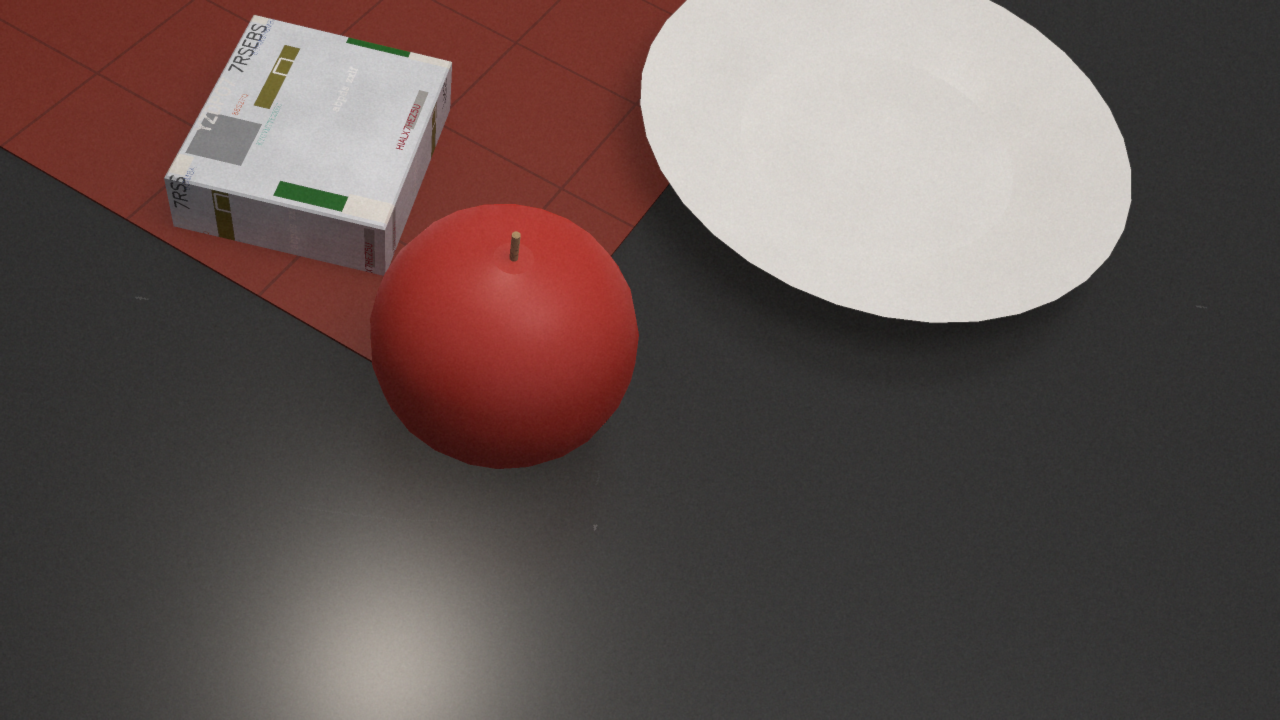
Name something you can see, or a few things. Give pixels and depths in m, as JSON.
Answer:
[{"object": "plate", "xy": [889, 151], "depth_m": 0.538}]

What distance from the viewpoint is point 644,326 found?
0.476m

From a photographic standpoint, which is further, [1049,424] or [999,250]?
[999,250]

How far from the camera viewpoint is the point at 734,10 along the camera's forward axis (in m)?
0.557

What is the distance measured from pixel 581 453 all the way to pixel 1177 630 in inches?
7.87

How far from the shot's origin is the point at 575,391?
38.7cm

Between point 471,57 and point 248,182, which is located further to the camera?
point 471,57

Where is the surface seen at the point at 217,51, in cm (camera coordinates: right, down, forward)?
(-16.2, -11.9, 52.2)

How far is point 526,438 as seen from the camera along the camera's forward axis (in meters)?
0.390

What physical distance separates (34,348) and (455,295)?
15.3 centimetres

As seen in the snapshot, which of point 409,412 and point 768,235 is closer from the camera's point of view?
point 409,412

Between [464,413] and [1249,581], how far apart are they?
26.7 cm

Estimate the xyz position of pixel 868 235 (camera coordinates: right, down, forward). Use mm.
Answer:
(86, -47, 510)

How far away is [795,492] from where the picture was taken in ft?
1.460

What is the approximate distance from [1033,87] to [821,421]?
0.193m

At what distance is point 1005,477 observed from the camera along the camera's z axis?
461mm

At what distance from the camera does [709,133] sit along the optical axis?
0.520 meters

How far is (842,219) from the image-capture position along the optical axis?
0.512 m
